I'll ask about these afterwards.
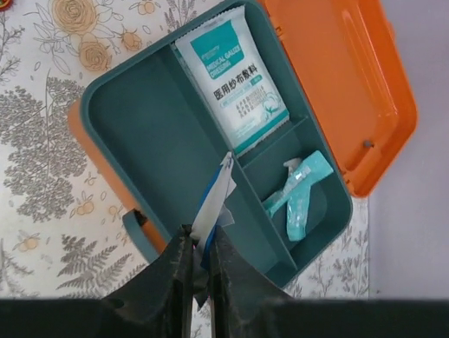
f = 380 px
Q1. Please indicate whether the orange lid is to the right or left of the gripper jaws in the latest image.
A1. right

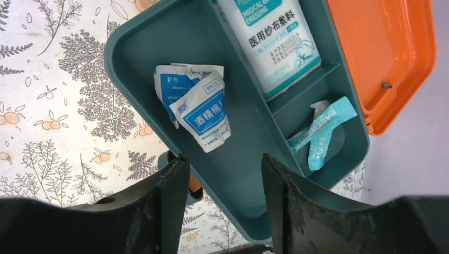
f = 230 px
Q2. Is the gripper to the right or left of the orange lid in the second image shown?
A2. left

